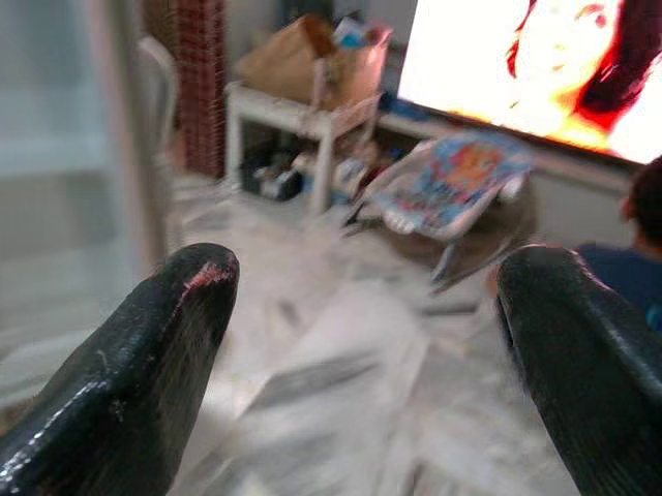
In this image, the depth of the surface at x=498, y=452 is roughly 36.0 inches.
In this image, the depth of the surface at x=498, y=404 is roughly 39.7 inches.
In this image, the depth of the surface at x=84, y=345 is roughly 2.6 inches.
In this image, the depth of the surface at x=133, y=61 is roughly 17.7 inches.
